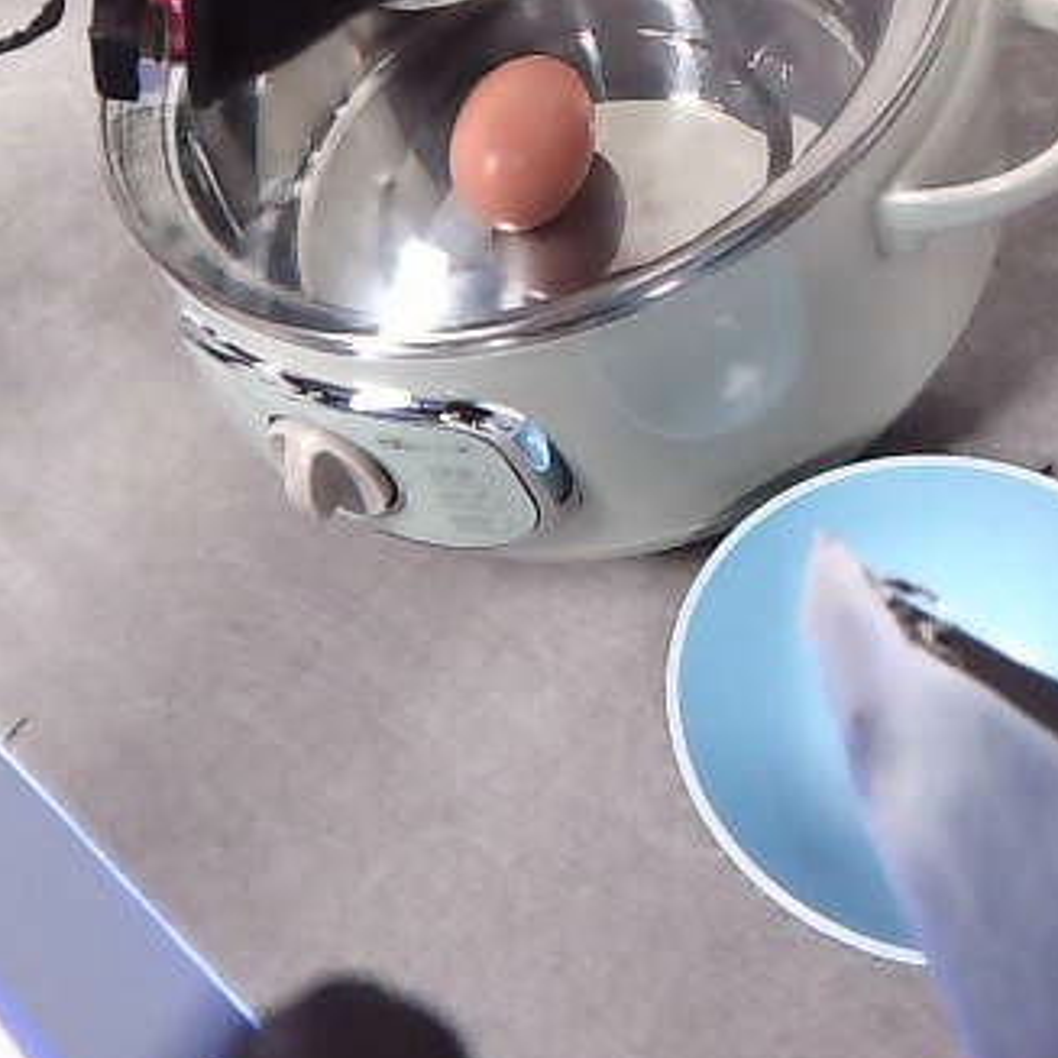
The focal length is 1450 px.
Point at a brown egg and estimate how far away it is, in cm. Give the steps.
Position in the image: (529, 118)
Endpoints: (522, 56), (522, 228)
Apparent size = 228 - 56 = 172 px
True size: about 5.1 cm
Depth = focal length * true size / apparent size = 1450 * 5.1 / 172 = 43.0 cm
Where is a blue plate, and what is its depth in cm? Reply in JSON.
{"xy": [1036, 571], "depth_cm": 36.2}
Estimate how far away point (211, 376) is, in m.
0.409
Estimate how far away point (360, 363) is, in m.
0.350
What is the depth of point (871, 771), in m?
0.117
